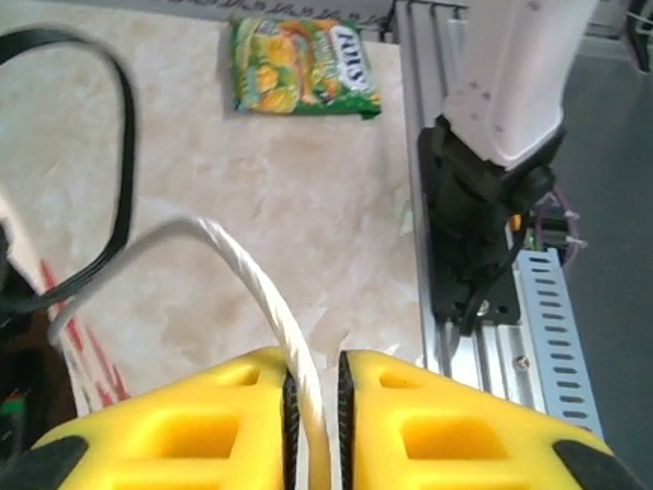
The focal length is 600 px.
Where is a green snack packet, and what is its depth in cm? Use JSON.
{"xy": [294, 65], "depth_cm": 58.8}
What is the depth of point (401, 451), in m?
0.063
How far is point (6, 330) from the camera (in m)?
0.154
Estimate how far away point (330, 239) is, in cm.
50.0
